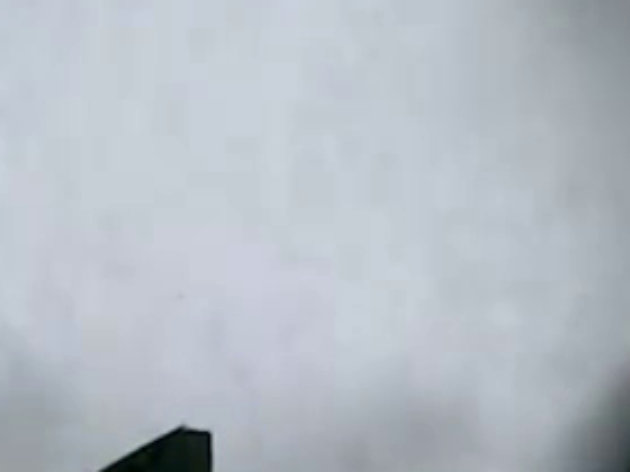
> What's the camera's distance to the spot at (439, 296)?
0.170 m, roughly.
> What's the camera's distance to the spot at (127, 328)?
0.169 m, roughly.
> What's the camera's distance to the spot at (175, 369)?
0.166 m, roughly.
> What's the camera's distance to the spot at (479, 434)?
0.161 m, roughly.
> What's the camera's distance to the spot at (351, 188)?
0.177 m, roughly.
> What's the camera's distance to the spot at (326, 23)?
0.190 m, roughly.
